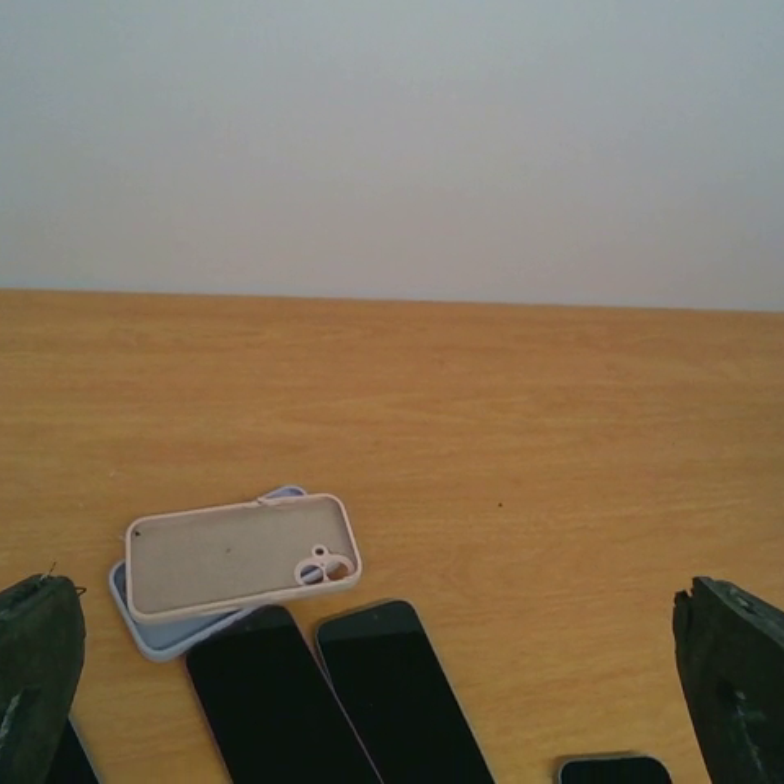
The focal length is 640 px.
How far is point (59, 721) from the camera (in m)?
0.09
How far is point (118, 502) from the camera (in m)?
0.47
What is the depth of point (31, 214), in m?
0.59
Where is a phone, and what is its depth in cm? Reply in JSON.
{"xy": [383, 665], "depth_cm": 40.0}
